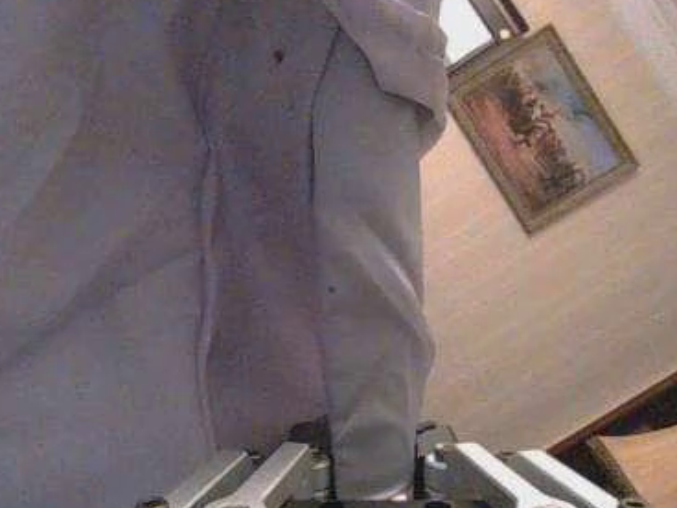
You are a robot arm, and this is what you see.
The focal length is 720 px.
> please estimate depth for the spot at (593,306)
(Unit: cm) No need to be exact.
Roughly 360 centimetres.
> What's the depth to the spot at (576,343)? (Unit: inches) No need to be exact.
Approximately 142 inches.
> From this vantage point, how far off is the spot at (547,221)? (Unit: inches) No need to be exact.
It's about 141 inches away.
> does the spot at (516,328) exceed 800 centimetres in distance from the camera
no
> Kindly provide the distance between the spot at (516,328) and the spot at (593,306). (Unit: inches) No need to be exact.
It comes to 16 inches.
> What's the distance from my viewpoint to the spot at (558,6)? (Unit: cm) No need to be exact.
It's 353 centimetres away.
